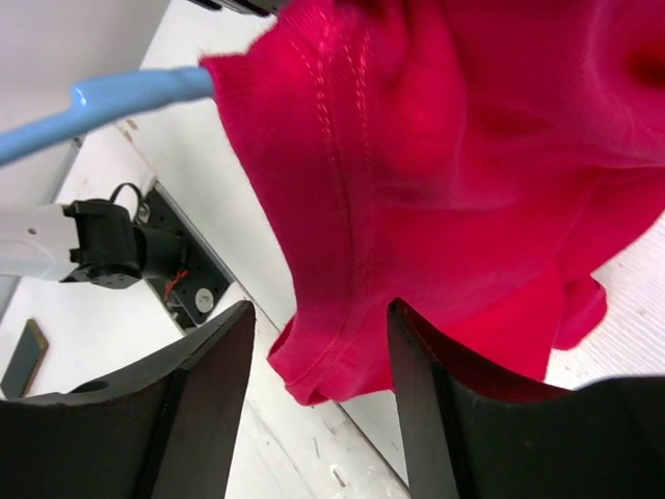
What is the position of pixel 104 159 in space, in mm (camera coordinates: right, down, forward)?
(-360, -145, 636)

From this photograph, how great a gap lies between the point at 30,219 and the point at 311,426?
331 mm

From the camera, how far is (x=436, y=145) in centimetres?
9.6

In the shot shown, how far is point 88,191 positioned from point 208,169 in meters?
0.274

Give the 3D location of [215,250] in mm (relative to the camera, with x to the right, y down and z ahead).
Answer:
(-147, -3, 506)

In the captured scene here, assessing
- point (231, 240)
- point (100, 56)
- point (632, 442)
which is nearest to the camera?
point (632, 442)

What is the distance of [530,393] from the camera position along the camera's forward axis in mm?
64

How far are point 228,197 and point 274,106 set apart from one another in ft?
1.444

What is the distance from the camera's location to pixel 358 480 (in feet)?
1.288

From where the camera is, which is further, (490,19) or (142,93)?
(490,19)

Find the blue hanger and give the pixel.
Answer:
(104, 99)

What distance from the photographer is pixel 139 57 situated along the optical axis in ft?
2.196

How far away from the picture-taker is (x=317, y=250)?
117mm

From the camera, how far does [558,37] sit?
88 mm

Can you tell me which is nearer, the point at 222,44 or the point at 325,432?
the point at 325,432

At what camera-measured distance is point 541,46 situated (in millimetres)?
89

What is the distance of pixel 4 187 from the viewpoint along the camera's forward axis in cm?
68.5

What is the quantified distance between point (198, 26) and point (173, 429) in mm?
589
